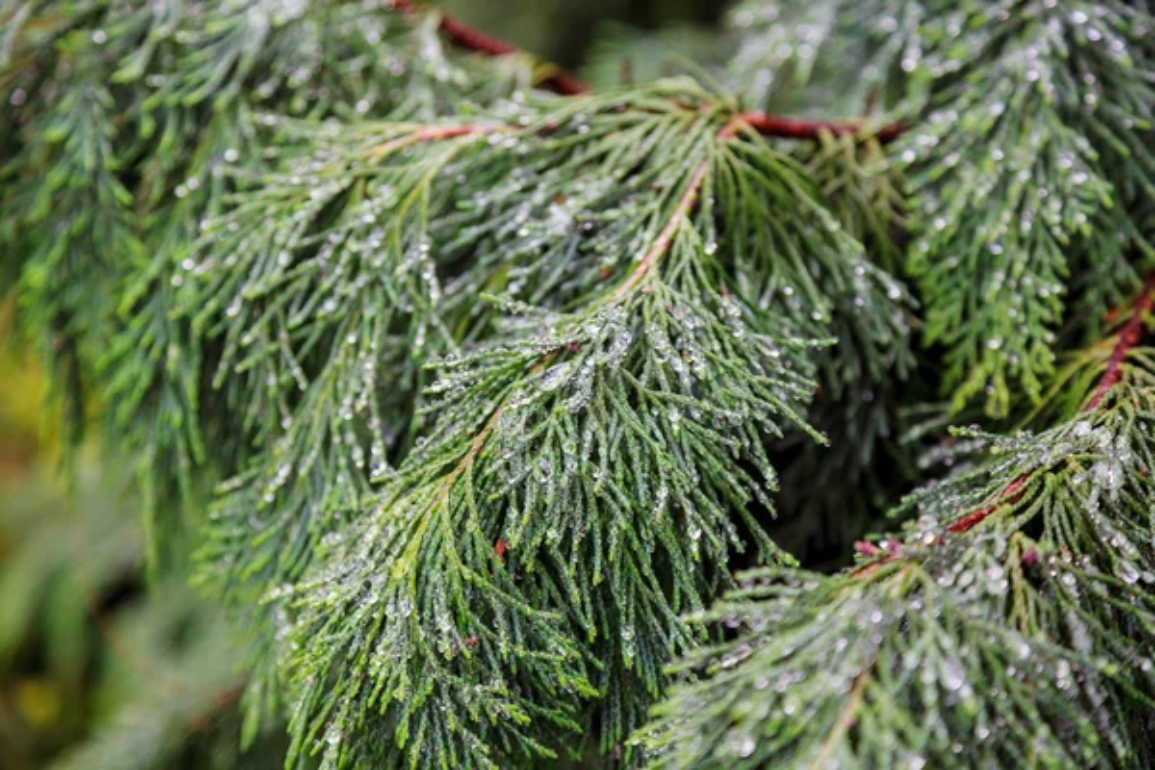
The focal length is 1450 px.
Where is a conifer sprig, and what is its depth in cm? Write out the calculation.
Pixel: (532, 407)
Endpoints: (341, 765), (693, 89)
Span in the image = √((693 - 341)² + (765 - 89)²) = 762 px
Actual span ≈ 16.4 cm
Depth = focal length · actual span / span in the image = 1450 · 16.4 / 762 = 31.2 cm
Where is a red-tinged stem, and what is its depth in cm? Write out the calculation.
Pixel: (678, 214)
Endpoints: (618, 297), (740, 116)
Span in the image = √((740 - 618)² + (297 - 116)²) = 218 px
Actual span ≈ 5.0 cm
Depth = focal length · actual span / span in the image = 1450 · 5.0 / 218 = 33.3 cm
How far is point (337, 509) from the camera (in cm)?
32.7
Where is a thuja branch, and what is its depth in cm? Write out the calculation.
Pixel: (817, 128)
Endpoints: (742, 118), (901, 133)
Span in the image = √((901 - 742)² + (133 - 118)²) = 160 px
Actual span ≈ 4.2 cm
Depth = focal length · actual span / span in the image = 1450 · 4.2 / 160 = 38.1 cm
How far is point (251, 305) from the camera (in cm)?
36.1
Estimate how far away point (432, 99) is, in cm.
39.5
